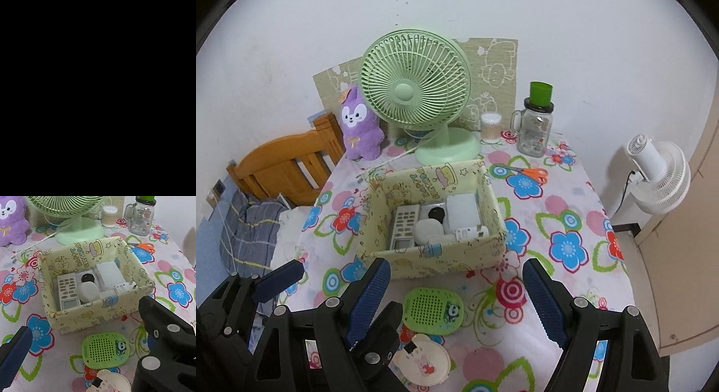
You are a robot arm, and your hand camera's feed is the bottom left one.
* **range to the cotton-swab tub at 109,216 (cm):** 48.4
* **measured distance the surface at 56,379 to the green perforated case at 105,350 (cm):** 11.0
* **depth at the flat white block at 109,275 (cm):** 33.7
* **estimated depth of the green perforated case at 105,350 (cm):** 27.6
* **which farther the table at 179,262 or the round cream bear-shaped case at 109,389:** table
